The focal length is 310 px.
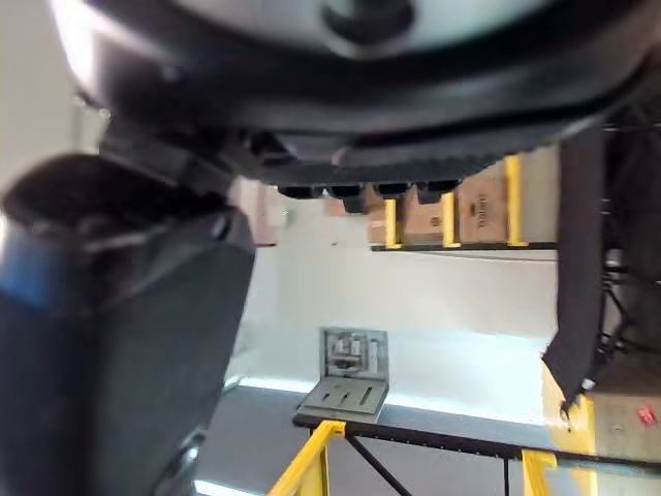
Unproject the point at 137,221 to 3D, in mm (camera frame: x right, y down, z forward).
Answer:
(-28, -5, 43)

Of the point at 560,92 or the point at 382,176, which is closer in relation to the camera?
the point at 560,92

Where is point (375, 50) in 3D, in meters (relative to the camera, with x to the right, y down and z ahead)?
(0.005, -0.028, 0.043)

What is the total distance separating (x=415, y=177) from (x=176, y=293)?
0.059 meters

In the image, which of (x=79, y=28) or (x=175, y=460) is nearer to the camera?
(x=79, y=28)

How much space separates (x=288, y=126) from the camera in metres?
0.050

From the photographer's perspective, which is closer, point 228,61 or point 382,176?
point 228,61

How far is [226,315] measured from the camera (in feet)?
0.211

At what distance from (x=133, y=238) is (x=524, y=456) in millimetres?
1183

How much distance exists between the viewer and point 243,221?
0.064m

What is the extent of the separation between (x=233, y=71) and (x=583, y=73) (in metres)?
0.052

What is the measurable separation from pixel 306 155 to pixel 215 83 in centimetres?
2.1

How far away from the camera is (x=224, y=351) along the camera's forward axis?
0.067 metres

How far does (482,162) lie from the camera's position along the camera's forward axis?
0.068 meters

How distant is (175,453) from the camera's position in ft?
0.197

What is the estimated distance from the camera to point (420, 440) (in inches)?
37.61

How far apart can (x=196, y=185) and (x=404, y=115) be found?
0.123 ft

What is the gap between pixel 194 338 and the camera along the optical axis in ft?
0.187

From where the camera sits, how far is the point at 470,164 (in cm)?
6.8

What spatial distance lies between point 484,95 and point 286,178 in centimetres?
4.2

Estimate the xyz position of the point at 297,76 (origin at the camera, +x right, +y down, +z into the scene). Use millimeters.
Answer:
(-6, -26, 44)
